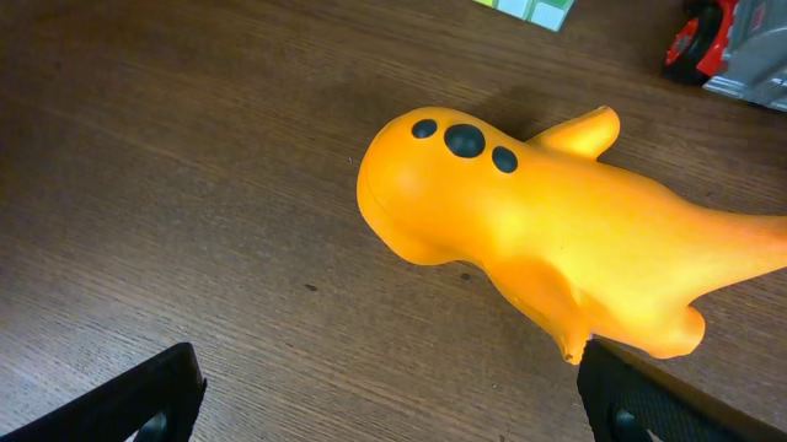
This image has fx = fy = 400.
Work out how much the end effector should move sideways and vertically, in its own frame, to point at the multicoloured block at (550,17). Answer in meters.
right 0.085 m, up 0.077 m
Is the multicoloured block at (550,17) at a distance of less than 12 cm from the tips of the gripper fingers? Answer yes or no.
no
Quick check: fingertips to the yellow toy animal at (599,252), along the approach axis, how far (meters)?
0.043 m
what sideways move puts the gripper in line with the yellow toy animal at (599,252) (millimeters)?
right 68 mm
